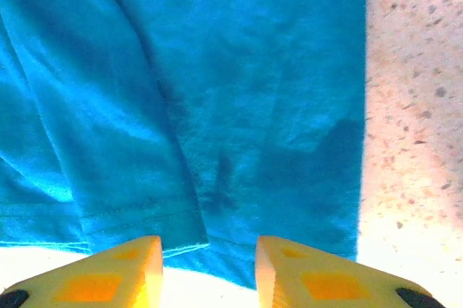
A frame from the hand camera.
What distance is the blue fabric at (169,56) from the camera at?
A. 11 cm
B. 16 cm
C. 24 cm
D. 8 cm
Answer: B
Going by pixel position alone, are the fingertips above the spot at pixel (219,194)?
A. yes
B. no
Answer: B
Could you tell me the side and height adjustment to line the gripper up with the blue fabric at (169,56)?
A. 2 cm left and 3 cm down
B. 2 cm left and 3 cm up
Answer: B
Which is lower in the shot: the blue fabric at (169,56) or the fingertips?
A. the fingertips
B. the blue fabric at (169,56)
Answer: A
